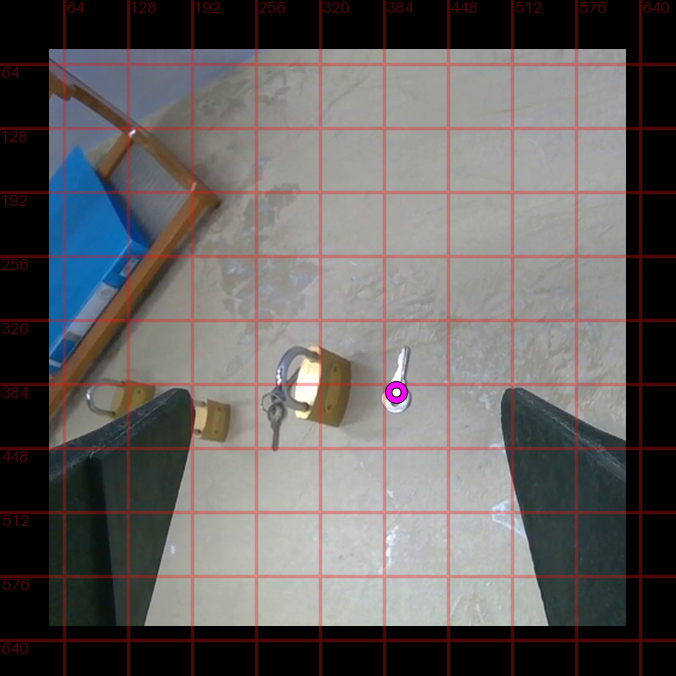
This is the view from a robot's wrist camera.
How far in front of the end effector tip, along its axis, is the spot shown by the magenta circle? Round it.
4 in
